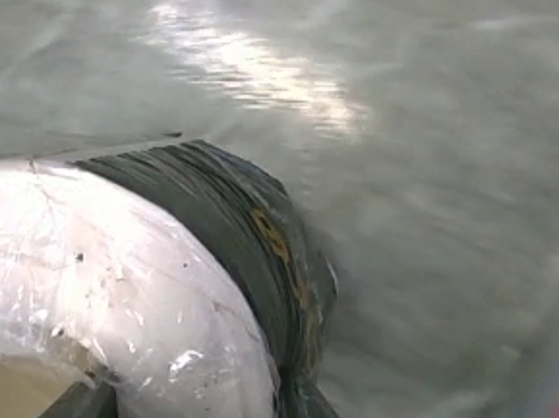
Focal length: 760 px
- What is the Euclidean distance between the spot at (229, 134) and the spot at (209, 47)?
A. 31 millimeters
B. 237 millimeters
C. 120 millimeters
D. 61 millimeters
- A
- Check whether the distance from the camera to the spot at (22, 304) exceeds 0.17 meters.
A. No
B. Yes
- A
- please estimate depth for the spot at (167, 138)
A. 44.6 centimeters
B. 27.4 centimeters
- B
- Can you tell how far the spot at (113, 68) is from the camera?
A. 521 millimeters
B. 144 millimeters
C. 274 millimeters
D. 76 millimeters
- C
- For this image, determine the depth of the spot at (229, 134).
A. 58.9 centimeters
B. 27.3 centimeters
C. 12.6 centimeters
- B
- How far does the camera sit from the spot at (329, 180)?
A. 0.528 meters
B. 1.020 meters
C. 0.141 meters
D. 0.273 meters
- D
